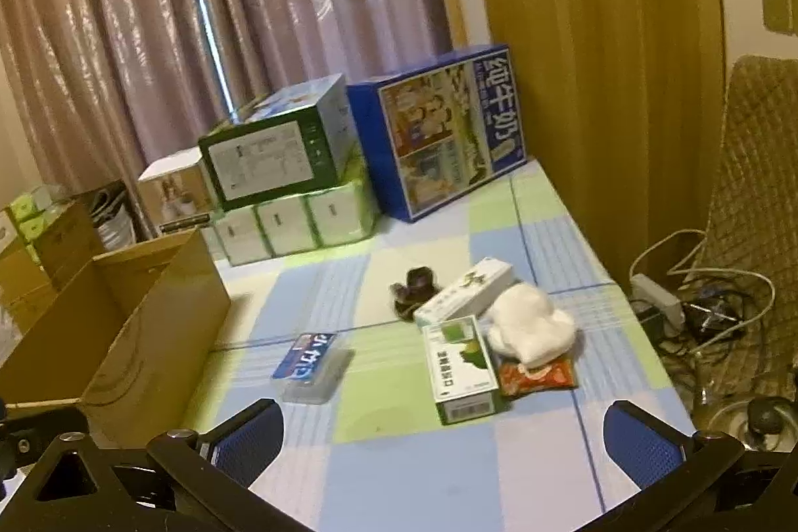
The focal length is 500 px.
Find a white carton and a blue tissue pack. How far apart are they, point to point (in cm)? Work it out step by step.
White carton: pixel (465, 289), depth ~ 55.6 cm
Blue tissue pack: pixel (312, 364), depth ~ 49.1 cm
Difference across the image ~ 17.7 cm
Depth difference = 55.6 - 49.1 = 6.5 cm
Distance = sqrt(difference across the image**2 + depth difference**2) = sqrt(17.7**2 + 6.5**2) = 18.9 cm
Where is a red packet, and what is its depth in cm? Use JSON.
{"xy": [538, 377], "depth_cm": 43.6}
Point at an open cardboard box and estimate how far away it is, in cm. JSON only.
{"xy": [137, 331], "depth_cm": 43.8}
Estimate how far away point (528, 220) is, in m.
0.71
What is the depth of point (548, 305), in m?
0.49
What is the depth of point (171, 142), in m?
1.65
